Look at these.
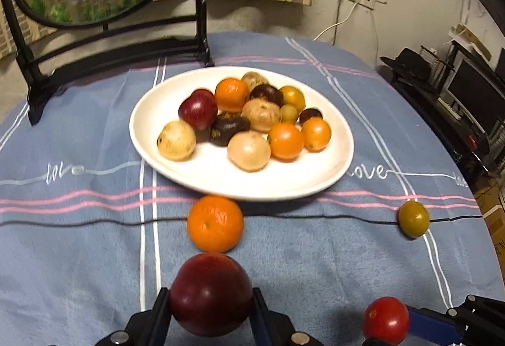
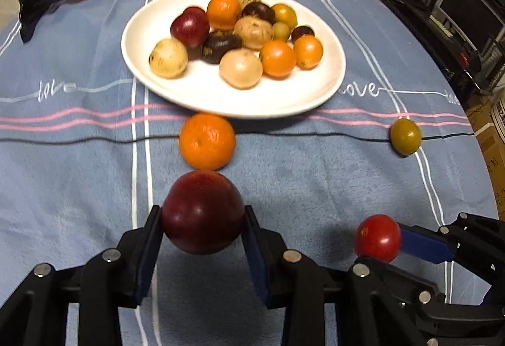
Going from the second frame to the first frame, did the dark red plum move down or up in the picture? down
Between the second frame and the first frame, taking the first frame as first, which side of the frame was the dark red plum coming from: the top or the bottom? the bottom
